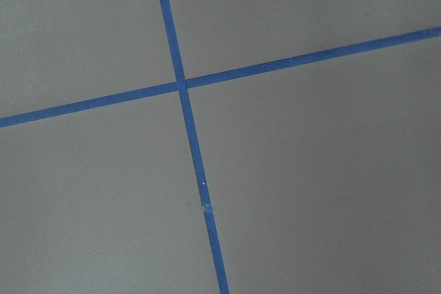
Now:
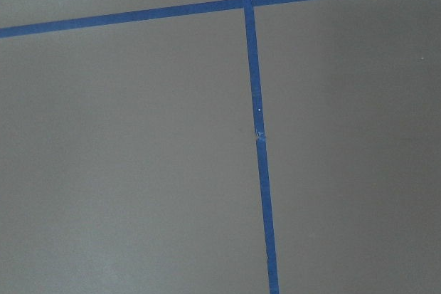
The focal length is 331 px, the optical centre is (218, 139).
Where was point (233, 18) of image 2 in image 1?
[170, 101]
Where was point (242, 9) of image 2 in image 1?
[177, 92]
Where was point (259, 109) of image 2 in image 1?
[204, 183]
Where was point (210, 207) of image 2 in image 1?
[167, 281]
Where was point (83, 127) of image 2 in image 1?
[37, 215]
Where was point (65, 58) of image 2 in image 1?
[14, 152]
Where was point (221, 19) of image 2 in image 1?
[158, 103]
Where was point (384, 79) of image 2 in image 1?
[316, 144]
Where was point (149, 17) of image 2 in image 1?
[90, 107]
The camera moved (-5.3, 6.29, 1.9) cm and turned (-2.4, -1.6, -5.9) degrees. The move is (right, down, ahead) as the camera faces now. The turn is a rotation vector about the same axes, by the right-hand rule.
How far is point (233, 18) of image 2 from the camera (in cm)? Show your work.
Match in image 1: (170, 101)
Lens distortion: small
With the camera's turn undone = (170, 101) rotated by (2.4, 1.6, 5.9) degrees = (184, 83)
Parallax in y = 83 - 18 = 65 px
Pixels from centre = 83 - 139 = -56 px
Depth = (focal length · move down - pixels from centre · move ahead) / parallax = (331 · 6.29 - (-56) · 1.9) / 65 = (2081.99 - (-106.4)) / 65 = 2188.39 / 65 = 33.7 cm
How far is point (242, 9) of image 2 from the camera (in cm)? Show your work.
Match in image 1: (177, 92)
Lens distortion: small
With the camera's turn undone = (177, 92) rotated by (2.4, 1.6, 5.9) degrees = (192, 74)
Parallax in y = 74 - 9 = 65 px
Pixels from centre = 74 - 139 = -65 px
Depth = (focal length · move down - pixels from centre · move ahead) / parallax = (331 · 6.29 - (-65) · 1.9) / 65 = (2081.99 - (-123.5)) / 65 = 2205.49 / 65 = 33.9 cm
